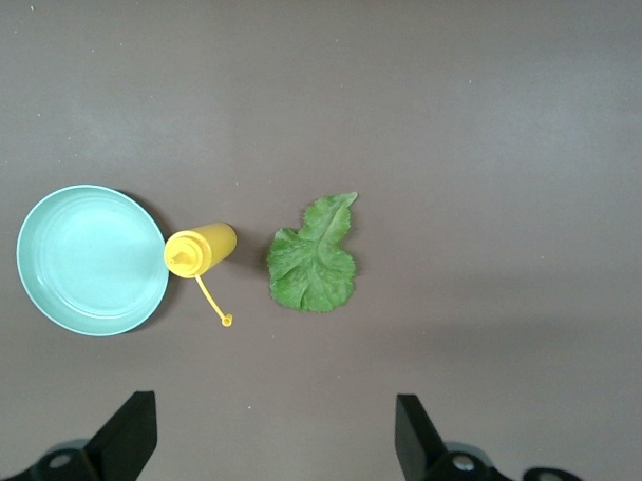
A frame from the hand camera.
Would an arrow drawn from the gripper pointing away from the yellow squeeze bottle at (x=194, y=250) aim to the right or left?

Right.

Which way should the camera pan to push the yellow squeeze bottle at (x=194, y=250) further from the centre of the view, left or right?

Right.

